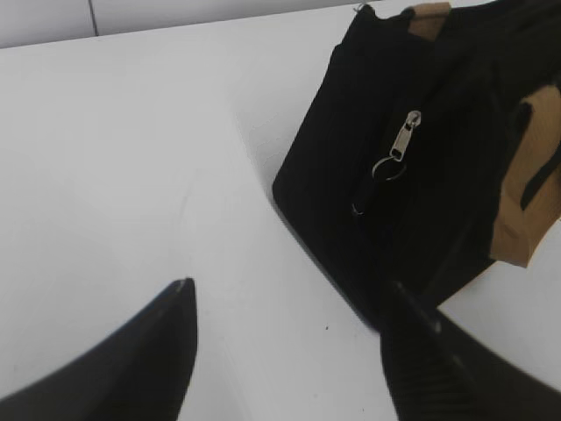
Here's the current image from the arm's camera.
Query: how far is the surface at (236,223) from the surface at (31,153) in real life
Result: ~0.162m.
Query: how far is the surface at (323,273) from the surface at (49,248) in real life
Result: ~0.182m.
Query: how far is the surface at (251,81) from the surface at (230,42) in real life
Result: ~0.056m.
Query: What's the camera-distance offset of the surface at (31,153) beyond the surface at (106,288)?
Result: ~0.050m.
Query: What's the z-distance of the surface at (230,42) from the camera?
Result: ~0.425m.
Query: Quick one: depth of the surface at (323,273)?
Result: ~0.298m.
